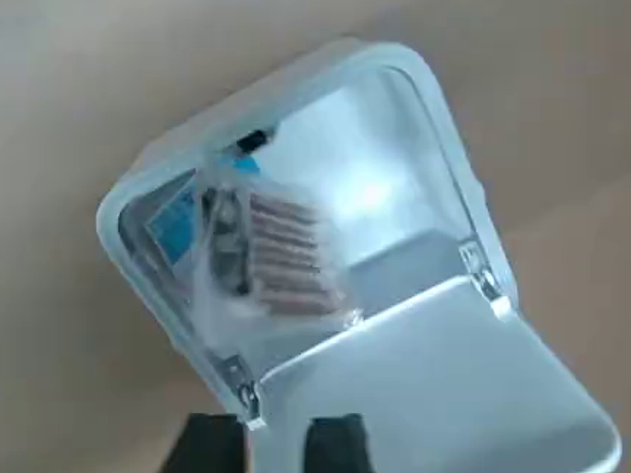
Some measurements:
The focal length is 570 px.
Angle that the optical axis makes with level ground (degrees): 67°
